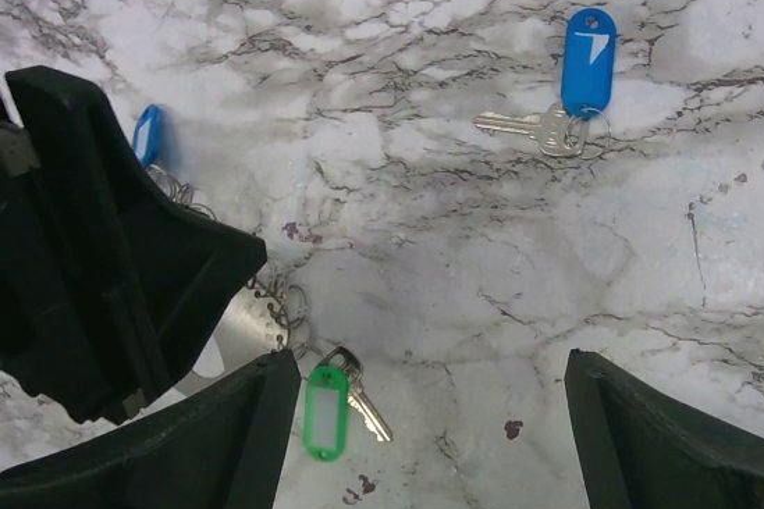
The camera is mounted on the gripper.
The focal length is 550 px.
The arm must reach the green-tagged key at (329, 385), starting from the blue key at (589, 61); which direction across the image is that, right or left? left
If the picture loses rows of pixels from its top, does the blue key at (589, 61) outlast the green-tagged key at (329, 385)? no
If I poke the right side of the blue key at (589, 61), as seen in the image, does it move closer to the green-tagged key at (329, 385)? yes
